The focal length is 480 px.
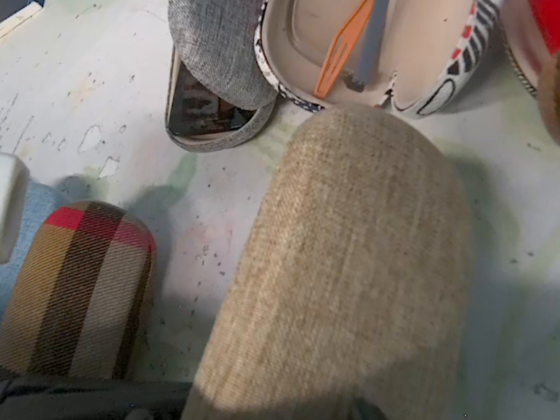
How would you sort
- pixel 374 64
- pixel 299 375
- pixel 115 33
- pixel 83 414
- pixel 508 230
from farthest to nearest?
1. pixel 115 33
2. pixel 374 64
3. pixel 508 230
4. pixel 83 414
5. pixel 299 375

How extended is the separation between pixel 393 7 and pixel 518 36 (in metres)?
0.050

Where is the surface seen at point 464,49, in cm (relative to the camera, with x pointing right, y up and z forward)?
(5.4, 4.4, 13.9)

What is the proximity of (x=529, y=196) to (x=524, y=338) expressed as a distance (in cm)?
4.2

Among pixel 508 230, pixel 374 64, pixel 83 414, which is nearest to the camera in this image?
pixel 83 414

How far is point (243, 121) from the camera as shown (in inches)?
8.73

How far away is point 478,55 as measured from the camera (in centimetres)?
14.2

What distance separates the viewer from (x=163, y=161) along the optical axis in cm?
26.5

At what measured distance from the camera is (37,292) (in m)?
0.211

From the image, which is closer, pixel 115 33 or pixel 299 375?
pixel 299 375

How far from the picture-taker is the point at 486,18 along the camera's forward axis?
0.449ft

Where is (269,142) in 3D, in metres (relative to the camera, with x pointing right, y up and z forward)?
(-0.005, 0.031, 0.228)

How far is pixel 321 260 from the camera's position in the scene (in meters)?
0.103

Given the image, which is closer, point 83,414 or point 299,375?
point 299,375

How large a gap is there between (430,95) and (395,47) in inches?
1.61

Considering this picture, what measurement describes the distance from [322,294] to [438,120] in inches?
4.41

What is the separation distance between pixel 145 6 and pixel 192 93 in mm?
142

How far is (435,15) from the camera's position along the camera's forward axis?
0.574 feet

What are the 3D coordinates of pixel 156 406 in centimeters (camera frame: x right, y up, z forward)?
(-3.6, -5.2, 14.2)

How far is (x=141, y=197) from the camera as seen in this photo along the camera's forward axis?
0.265 m

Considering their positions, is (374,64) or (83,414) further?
(374,64)

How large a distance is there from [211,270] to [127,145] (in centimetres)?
10.8

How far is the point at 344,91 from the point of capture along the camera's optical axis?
0.190 m
